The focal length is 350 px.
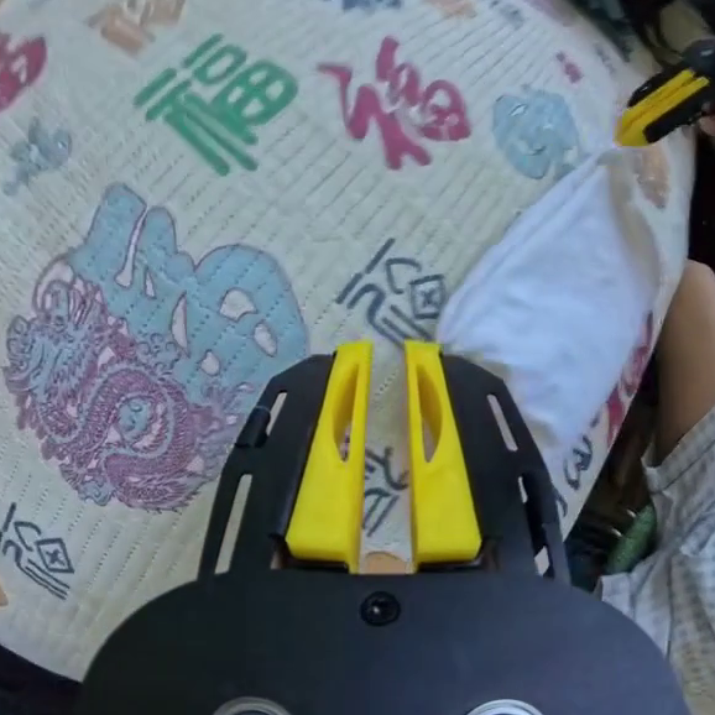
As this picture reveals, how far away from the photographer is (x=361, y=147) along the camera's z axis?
0.238 metres

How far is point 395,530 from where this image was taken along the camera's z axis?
0.266 metres

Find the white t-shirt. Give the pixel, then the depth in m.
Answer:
(572, 313), 0.308 m

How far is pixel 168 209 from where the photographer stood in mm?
202

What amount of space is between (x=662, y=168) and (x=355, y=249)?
0.622 meters

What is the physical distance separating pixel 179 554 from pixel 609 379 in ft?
1.485

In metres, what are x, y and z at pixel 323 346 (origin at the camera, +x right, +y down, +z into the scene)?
(-0.023, -0.007, 0.239)

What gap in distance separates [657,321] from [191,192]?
57.9 cm

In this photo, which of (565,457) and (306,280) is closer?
(306,280)

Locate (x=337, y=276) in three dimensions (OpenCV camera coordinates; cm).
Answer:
(-1.5, -5.7, 24.0)

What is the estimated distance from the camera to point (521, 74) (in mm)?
288

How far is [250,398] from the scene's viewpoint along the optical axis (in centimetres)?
22.6

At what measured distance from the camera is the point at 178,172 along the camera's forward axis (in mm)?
201

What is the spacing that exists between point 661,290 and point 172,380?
1.993 feet

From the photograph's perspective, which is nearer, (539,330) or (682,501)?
(539,330)

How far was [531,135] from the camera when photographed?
29.1cm

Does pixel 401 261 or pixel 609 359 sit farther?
pixel 609 359

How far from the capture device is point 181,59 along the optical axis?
188 millimetres

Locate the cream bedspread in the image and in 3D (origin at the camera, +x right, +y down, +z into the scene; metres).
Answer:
[198,100], at (-0.122, -0.185, 0.198)
